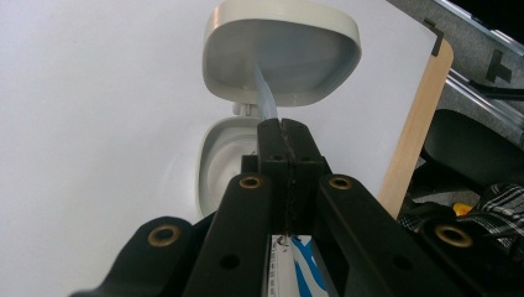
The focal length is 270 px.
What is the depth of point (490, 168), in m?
0.379
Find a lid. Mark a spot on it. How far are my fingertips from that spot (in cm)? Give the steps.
Where the fingertips would meet: pixel (286, 153), depth ≈ 11.2 cm
Lid: pixel (293, 36), depth ≈ 11.9 cm
Ahead = object depth - fingertip depth = 11.9 - 11.2 = 0.7 cm
Right of the fingertips ≈ 0.4 cm
Down from the fingertips ≈ -5.2 cm
Distance = √(ahead² + right² + down²) = √(0.7² + 0.4² + (-5.2)²) = 5.3 cm
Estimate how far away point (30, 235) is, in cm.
22.0
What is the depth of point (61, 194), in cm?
23.1
